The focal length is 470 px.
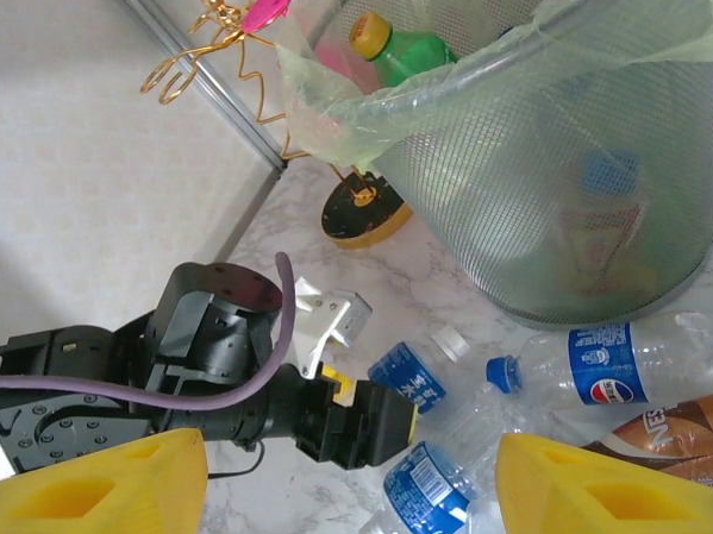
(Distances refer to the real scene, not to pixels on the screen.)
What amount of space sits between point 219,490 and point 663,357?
1.512 ft

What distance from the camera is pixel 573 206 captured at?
0.282 meters

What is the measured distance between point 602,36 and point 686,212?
0.181 m

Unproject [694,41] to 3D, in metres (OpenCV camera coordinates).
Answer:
(0.158, -0.105, 0.221)

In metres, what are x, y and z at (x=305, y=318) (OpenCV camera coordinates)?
(-0.042, 0.042, 0.382)

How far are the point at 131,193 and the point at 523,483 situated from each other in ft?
2.638

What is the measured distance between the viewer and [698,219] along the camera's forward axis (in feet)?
1.110

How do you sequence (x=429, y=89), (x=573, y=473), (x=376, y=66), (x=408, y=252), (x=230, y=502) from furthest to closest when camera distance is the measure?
1. (x=408, y=252)
2. (x=230, y=502)
3. (x=376, y=66)
4. (x=429, y=89)
5. (x=573, y=473)

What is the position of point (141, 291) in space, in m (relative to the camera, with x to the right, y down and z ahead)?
(-0.365, 0.042, 0.784)

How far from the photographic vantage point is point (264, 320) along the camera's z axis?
28.5 centimetres

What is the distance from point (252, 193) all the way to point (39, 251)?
393 mm

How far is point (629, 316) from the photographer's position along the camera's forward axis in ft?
1.253

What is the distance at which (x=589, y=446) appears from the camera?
31.7 centimetres

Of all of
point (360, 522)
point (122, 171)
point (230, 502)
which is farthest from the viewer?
point (122, 171)

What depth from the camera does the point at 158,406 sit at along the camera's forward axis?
0.847 feet

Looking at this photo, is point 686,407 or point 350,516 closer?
point 686,407

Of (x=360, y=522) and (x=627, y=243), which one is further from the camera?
(x=360, y=522)

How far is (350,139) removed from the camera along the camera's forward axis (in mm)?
264

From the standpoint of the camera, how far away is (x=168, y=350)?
27.5 centimetres

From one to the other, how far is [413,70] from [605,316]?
0.822ft

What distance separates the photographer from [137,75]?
754mm

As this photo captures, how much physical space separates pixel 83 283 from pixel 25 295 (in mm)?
79

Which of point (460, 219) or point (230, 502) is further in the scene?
point (230, 502)
